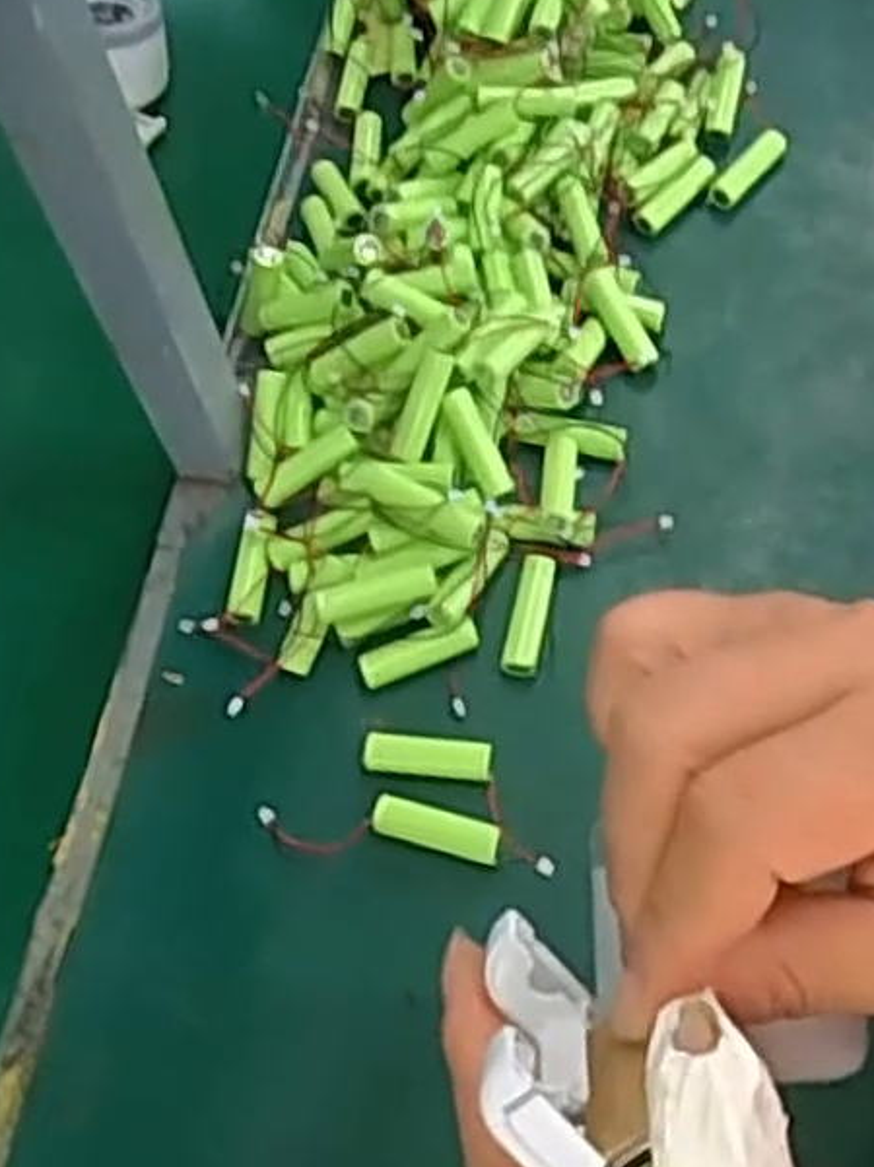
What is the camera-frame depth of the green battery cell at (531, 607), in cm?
58.0
